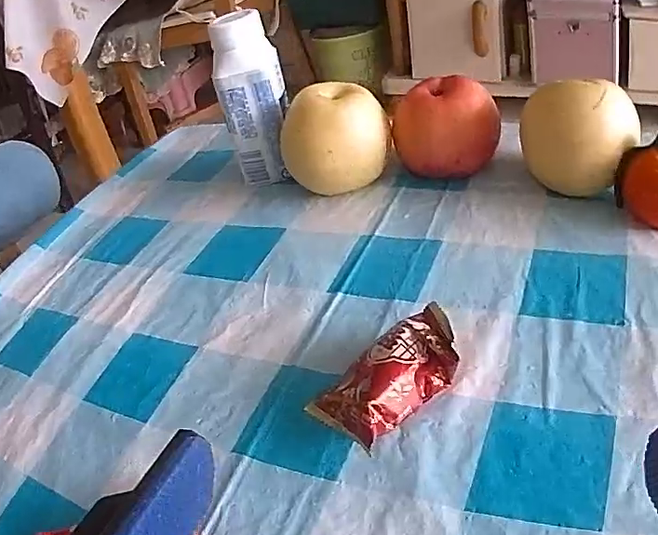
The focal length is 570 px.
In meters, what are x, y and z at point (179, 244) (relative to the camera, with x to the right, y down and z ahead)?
(-0.112, -0.017, 0.415)

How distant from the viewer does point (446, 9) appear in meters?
1.288

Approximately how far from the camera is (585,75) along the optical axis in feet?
3.912

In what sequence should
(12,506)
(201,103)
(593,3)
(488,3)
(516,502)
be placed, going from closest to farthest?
1. (516,502)
2. (12,506)
3. (593,3)
4. (488,3)
5. (201,103)

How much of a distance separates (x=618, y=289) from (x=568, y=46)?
3.622 feet

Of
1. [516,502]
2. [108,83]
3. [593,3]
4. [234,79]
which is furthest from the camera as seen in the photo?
[108,83]

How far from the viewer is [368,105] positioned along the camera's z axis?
379 millimetres

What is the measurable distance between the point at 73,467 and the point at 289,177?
0.274m

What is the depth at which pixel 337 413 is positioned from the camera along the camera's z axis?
0.250 meters

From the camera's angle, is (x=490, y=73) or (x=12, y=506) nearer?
(x=12, y=506)

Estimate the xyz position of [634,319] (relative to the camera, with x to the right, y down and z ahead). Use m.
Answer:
(0.153, 0.026, 0.257)

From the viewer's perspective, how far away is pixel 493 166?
1.312ft

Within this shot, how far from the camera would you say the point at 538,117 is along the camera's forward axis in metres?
0.333

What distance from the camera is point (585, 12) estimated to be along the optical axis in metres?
1.108

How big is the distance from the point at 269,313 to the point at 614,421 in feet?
0.644

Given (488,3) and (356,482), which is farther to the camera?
(488,3)

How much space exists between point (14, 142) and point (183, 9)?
30.51 inches

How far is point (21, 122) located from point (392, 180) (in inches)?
65.10

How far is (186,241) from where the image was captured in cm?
41.5

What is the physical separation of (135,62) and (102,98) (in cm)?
15.3

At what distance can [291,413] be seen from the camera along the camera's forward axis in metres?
0.267

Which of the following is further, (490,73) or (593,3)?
(490,73)

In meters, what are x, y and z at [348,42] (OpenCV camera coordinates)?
(0.039, -0.628, 1.511)
